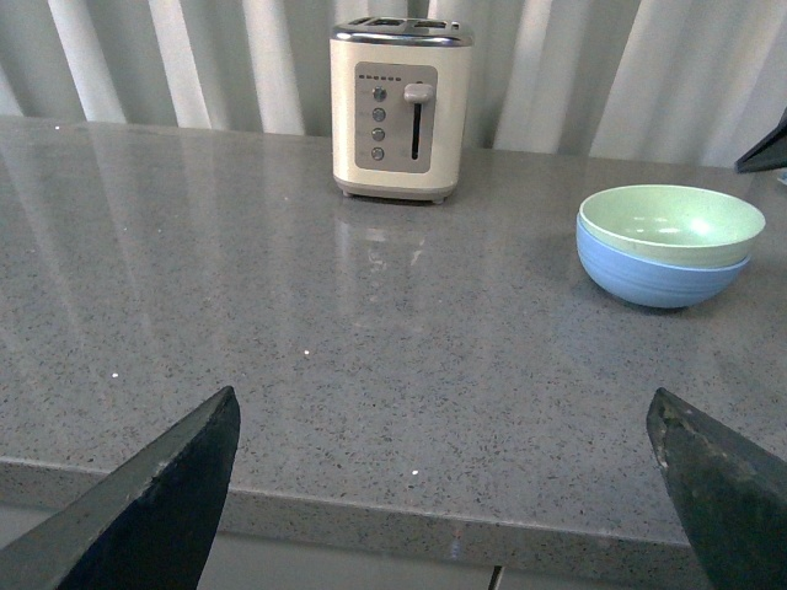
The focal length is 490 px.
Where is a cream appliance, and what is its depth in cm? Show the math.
Position in the image: (400, 70)
Edge pixels: (332, 102), (466, 113)
Size in pixels = sqrt((466 - 332)**2 + (113 - 102)**2) = 134 px
Physical size ~ 14.3 cm
Depth = focal length * physical size / size in pixels = 490 * 14.3 / 134 = 52.3 cm
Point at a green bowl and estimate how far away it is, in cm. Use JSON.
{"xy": [681, 226], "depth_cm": 43.9}
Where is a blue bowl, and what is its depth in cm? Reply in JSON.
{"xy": [641, 282], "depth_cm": 37.0}
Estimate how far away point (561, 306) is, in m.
0.403
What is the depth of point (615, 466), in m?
0.269
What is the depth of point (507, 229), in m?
0.532
